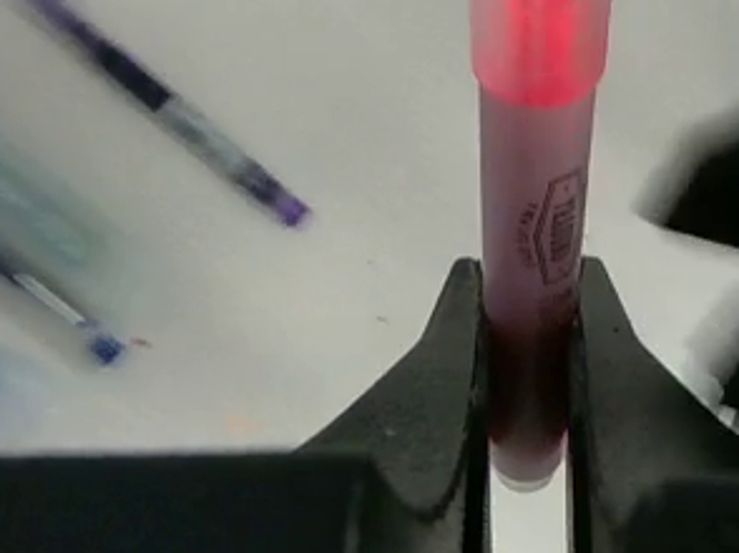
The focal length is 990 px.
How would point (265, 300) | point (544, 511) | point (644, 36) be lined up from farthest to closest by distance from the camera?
point (644, 36) → point (544, 511) → point (265, 300)

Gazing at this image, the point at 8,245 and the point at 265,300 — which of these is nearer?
the point at 8,245

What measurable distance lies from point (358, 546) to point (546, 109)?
4.9 cm

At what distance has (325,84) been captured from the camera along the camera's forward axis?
362mm

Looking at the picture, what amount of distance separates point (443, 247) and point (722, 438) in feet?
0.965

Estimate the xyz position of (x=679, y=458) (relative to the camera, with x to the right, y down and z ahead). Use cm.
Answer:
(2.4, 1.4, 7.7)

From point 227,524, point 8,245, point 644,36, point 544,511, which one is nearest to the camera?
point 227,524

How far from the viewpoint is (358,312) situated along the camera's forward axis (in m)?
0.357

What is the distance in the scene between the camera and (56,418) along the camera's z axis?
0.314 metres

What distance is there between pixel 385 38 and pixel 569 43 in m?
0.307

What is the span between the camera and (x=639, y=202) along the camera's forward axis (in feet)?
1.367

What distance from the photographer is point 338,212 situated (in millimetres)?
358

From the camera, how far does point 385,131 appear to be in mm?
370

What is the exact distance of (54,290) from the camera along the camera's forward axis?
31.3cm

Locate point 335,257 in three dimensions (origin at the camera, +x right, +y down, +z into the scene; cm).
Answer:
(-1.1, -0.7, 35.6)

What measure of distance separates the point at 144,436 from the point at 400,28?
0.565 feet

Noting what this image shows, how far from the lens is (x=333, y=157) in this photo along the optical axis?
36.0cm

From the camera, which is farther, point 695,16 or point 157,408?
point 695,16

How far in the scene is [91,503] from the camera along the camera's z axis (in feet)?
0.123

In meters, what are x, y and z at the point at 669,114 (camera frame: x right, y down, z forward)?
(0.136, -0.073, 0.431)

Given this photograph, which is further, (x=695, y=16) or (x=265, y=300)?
(x=695, y=16)

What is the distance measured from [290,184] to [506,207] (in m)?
0.261

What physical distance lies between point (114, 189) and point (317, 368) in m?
0.088
